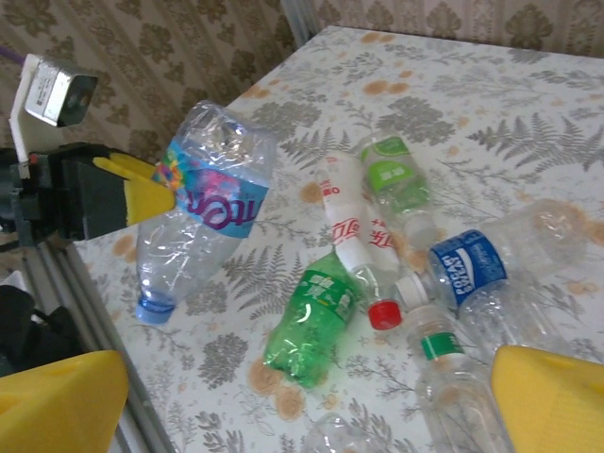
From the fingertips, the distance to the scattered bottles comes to 0.259 m.
